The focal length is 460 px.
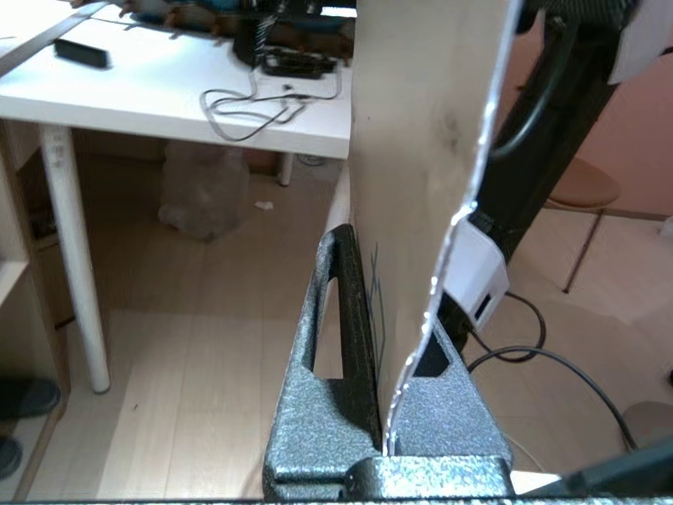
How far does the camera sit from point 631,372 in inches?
58.37

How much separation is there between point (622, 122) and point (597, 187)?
78.1cm

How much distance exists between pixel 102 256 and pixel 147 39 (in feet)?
2.487

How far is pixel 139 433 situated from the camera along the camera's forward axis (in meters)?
0.989

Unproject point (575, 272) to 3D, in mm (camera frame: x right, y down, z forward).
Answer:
(908, 77, 1771)

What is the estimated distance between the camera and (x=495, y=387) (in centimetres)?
131.5

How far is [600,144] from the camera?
6.916 feet

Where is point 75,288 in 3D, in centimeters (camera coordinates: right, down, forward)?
(-49.9, 6.9, 83.9)

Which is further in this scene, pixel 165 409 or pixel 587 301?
pixel 587 301

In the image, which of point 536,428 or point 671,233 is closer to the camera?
point 536,428

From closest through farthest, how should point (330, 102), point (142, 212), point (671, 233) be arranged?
point (330, 102) < point (142, 212) < point (671, 233)

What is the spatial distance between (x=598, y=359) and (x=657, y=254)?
3.307 feet

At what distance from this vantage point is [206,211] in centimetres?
148.9

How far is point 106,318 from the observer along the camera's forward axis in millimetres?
1199

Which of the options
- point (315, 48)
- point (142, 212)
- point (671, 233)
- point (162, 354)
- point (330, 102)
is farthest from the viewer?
point (671, 233)

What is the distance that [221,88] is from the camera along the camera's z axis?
72.9 cm

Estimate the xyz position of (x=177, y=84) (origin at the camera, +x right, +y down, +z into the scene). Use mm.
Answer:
(-254, -267, 714)

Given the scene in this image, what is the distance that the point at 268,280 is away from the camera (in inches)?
57.22

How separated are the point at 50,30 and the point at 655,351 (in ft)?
6.380

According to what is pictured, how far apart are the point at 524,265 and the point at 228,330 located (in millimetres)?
1199

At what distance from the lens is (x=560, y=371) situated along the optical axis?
56.80 inches

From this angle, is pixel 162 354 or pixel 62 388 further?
pixel 162 354

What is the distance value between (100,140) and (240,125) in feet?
4.607
